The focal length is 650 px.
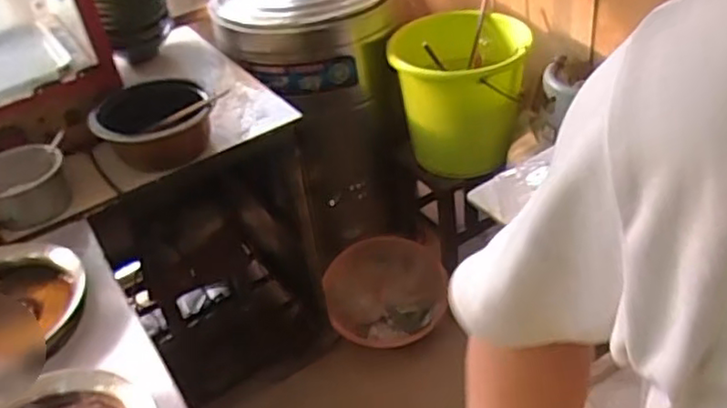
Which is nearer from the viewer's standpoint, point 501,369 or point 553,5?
point 501,369

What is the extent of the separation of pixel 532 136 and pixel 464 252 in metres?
0.469

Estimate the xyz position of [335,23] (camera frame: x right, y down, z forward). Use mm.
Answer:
(-66, -432, 1553)

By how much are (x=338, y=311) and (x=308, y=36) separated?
74.8cm

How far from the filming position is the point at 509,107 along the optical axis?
152.2cm

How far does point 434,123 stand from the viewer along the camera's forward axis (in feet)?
5.270

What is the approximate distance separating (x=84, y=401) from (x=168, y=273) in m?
0.712

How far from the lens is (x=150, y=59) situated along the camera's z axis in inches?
67.95

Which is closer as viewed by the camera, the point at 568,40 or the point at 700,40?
the point at 700,40

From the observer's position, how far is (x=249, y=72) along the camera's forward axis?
1632mm

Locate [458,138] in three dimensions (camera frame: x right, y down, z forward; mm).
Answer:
(241, -165, 1645)

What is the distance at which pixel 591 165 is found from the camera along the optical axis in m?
0.249

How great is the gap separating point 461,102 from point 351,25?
329mm

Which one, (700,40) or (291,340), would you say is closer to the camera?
(700,40)

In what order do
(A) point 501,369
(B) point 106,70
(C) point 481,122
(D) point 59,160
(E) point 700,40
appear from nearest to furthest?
(E) point 700,40 → (A) point 501,369 → (D) point 59,160 → (B) point 106,70 → (C) point 481,122

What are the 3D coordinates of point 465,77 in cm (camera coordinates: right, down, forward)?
(21.9, -27.2, 140.1)

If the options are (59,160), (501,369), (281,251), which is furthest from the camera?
(281,251)

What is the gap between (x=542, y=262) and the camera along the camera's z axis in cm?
32.0

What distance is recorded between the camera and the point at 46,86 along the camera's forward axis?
127.9 centimetres

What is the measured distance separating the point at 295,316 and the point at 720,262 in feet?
5.464

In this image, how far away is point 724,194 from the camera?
7.99 inches

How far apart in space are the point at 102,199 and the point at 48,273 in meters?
0.172

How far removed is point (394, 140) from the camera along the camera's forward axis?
1.768 m
